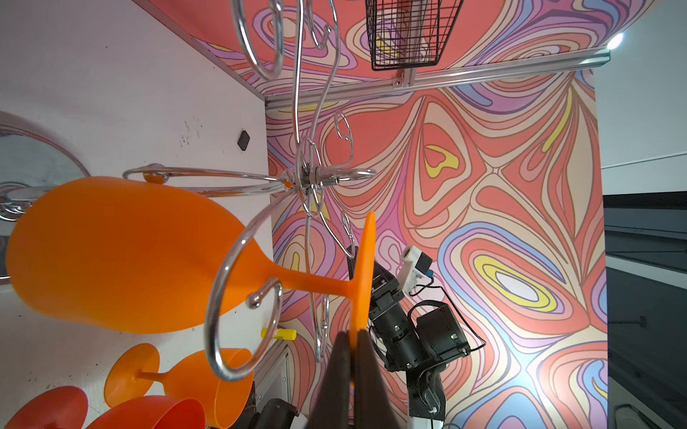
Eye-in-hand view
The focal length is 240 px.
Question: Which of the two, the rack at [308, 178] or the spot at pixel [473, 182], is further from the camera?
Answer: The spot at pixel [473, 182].

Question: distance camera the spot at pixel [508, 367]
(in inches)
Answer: Looks like 27.3 in.

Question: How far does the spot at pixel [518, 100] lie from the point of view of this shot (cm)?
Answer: That's 68.1 cm.

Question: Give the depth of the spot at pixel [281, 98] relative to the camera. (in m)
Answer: 0.786 m from the camera.

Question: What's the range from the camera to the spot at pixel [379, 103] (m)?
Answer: The depth is 0.754 m.

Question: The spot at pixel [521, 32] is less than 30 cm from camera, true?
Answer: No.

